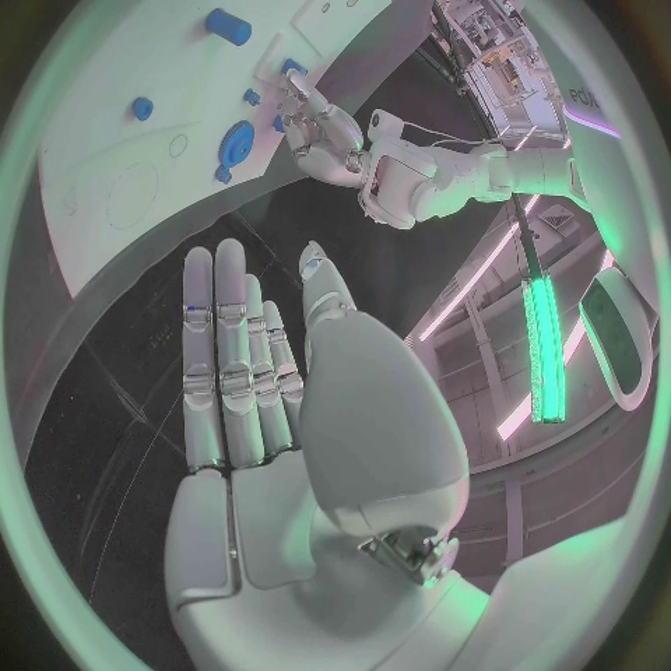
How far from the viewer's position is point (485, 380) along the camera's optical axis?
2.215 meters

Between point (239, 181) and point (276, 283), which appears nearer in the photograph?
point (239, 181)

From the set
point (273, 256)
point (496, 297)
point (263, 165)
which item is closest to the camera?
point (263, 165)

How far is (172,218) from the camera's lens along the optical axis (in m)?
0.190

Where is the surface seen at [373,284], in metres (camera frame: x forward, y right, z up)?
(1.165, 0.279, 0.260)

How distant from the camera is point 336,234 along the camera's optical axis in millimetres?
964

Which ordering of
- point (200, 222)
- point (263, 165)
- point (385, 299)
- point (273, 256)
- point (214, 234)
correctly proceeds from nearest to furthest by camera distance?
1. point (200, 222)
2. point (263, 165)
3. point (214, 234)
4. point (273, 256)
5. point (385, 299)

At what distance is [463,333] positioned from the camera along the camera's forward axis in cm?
262.2

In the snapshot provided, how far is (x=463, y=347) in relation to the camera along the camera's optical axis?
2.568 metres

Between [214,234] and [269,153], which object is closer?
[269,153]

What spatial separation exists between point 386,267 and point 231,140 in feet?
3.515

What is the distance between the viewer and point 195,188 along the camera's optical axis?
0.628 feet

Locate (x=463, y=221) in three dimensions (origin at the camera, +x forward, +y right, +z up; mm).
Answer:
(1023, 925, 633)

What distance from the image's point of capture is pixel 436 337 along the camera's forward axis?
110.64 inches

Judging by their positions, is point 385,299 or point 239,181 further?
point 385,299

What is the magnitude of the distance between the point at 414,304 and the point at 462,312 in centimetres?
199.5

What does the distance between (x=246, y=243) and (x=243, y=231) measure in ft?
0.231

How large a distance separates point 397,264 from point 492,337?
7.717ft

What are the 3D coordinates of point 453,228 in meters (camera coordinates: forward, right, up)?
(1.043, 0.841, 0.584)

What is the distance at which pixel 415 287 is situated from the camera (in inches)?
48.18

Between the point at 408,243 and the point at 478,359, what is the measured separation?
2.299 m

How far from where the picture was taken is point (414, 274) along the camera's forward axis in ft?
3.857

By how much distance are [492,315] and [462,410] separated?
1.331 meters
